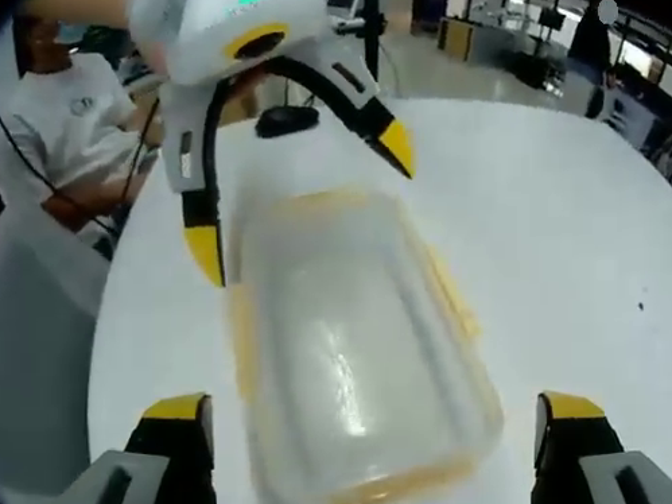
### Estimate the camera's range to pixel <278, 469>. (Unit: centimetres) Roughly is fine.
Its depth is about 14 centimetres.

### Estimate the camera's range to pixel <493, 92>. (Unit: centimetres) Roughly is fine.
Its depth is about 251 centimetres.

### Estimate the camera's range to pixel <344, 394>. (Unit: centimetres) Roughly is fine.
Its depth is about 18 centimetres.

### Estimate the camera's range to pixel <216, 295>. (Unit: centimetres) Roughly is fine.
Its depth is about 23 centimetres.

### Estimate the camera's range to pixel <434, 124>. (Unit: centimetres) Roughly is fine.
Its depth is about 41 centimetres.

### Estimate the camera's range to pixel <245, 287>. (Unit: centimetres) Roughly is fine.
Its depth is about 24 centimetres.

